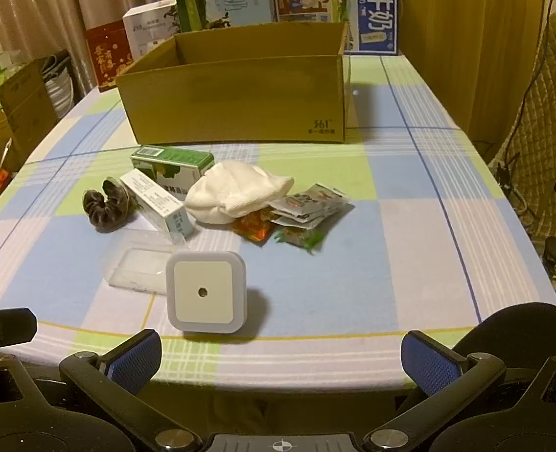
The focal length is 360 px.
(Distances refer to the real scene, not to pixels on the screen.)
> Work out how far pixel (131, 318) is from pixel (401, 195).
32.3cm
> Pixel (98, 138) is how far from pixel (306, 338)?
57.0cm
> How far apart, point to point, are pixel (460, 151) and pixel (5, 321)?
54.6cm
> What distance is pixel (5, 321) from the camera at?
14.4cm
> which is nearer, pixel (103, 334) or pixel (401, 195)
pixel (103, 334)
> Next: pixel (131, 318) or pixel (460, 151), which is closer to the camera?
pixel (131, 318)
> Which lies at a shorter distance from the camera: pixel (306, 338) or pixel (98, 138)?
pixel (306, 338)
